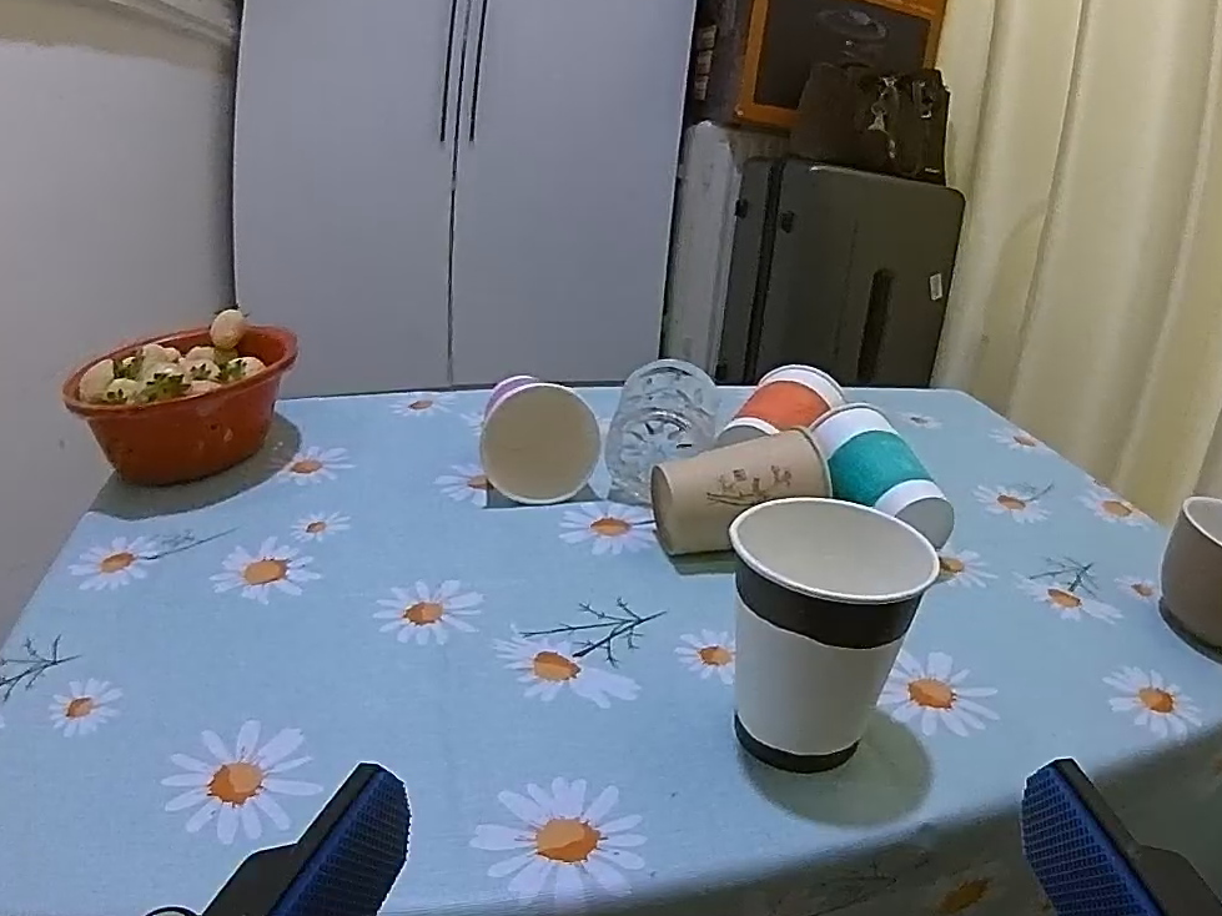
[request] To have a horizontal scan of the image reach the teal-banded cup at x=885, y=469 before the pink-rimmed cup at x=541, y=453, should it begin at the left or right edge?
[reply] Right.
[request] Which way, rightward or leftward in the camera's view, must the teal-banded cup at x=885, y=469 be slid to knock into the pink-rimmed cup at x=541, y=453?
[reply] Leftward.
